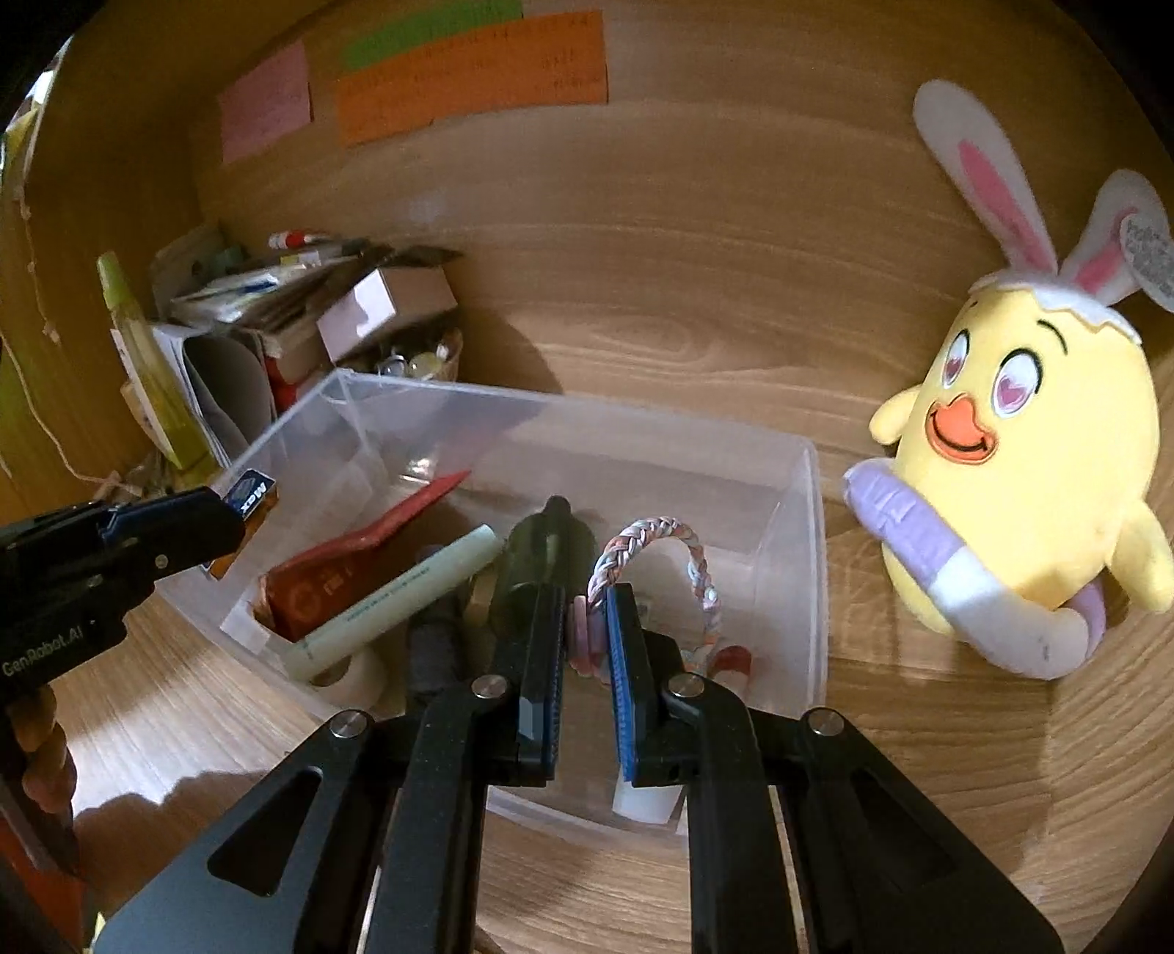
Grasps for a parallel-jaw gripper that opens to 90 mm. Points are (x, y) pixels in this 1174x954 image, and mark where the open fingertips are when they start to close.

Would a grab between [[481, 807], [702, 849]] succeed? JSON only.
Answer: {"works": true}

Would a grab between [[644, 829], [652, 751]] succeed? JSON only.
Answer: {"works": false, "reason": "finger_hits_object"}

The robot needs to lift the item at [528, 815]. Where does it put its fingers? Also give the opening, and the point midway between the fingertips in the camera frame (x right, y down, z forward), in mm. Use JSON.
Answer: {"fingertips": [[573, 878], [605, 792]], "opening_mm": 30, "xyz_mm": [3, 100, 102]}

